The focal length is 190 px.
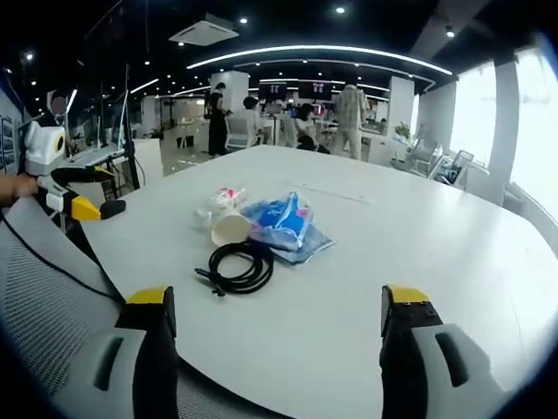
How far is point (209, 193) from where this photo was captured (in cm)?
56.9

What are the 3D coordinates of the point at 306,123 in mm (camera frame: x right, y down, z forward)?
(393, -1230, 2593)

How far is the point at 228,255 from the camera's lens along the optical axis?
1.109 ft

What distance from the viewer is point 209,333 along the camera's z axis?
7.84 inches

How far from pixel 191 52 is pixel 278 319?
18.863 ft

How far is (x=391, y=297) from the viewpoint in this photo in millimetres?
84

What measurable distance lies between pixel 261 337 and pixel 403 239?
380 mm

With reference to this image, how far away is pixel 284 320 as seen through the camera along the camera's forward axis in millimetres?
229

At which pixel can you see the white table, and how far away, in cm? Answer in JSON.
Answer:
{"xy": [422, 227], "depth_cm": 44.0}

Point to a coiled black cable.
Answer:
(240, 267)

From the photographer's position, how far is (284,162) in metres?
0.920

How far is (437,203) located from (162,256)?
913 millimetres

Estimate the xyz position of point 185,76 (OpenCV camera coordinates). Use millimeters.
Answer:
(-2989, -4227, 4627)

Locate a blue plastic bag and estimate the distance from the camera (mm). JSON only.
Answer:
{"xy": [284, 226], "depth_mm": 348}

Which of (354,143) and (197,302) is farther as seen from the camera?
(354,143)

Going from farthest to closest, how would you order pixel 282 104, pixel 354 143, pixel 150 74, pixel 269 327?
pixel 150 74 > pixel 282 104 > pixel 354 143 > pixel 269 327

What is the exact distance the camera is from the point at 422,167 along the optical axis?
201.3cm

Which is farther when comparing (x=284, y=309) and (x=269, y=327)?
(x=284, y=309)

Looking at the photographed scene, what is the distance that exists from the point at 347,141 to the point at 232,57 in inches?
165.97

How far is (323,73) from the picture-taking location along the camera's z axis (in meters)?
4.765

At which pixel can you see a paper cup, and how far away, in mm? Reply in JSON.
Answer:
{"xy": [229, 230], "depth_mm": 355}
